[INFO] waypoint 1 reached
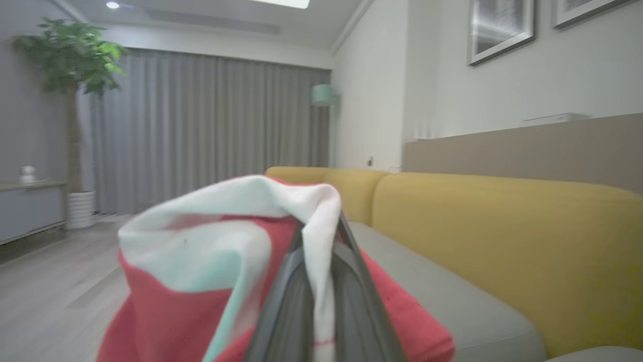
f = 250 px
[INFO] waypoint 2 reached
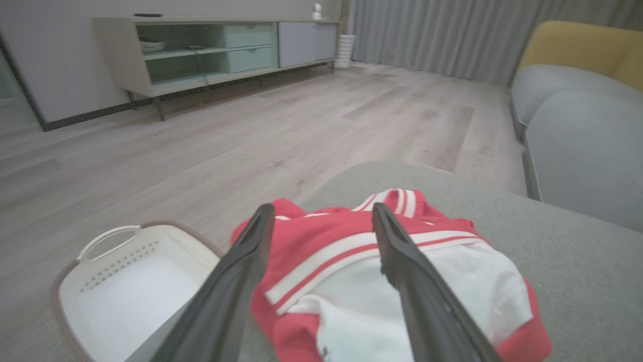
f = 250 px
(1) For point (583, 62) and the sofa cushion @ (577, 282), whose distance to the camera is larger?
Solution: point (583, 62)
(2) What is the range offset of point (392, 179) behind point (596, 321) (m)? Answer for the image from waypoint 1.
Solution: 0.93
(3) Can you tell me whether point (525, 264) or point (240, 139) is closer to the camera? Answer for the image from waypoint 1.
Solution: point (525, 264)
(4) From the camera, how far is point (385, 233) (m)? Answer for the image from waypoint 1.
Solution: 1.43
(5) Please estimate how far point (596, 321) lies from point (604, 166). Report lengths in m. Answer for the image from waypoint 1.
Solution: 0.49
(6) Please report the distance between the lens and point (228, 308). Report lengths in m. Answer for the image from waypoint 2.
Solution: 0.06
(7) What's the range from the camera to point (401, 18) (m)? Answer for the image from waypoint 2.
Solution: 3.04
